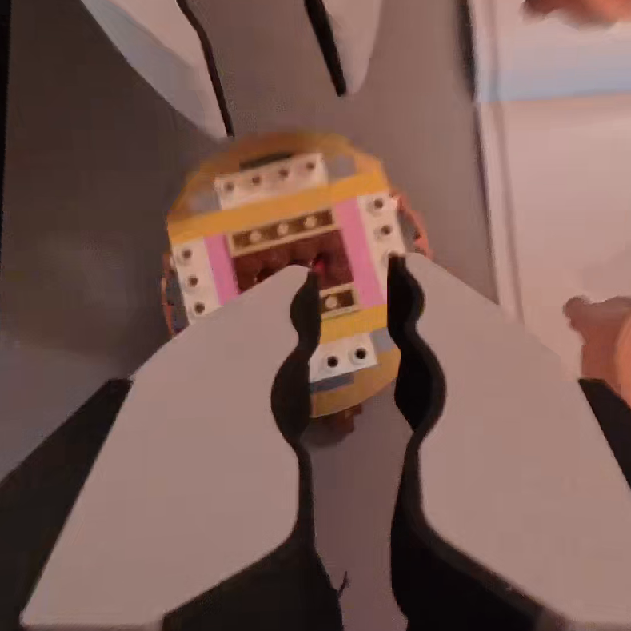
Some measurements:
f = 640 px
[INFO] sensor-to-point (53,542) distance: 7.3 centimeters
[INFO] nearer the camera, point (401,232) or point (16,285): point (401,232)
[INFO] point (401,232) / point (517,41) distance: 11.7 centimeters
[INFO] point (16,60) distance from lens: 26.9 centimeters
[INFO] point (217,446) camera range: 8.4 centimeters
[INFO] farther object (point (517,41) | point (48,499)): point (517,41)
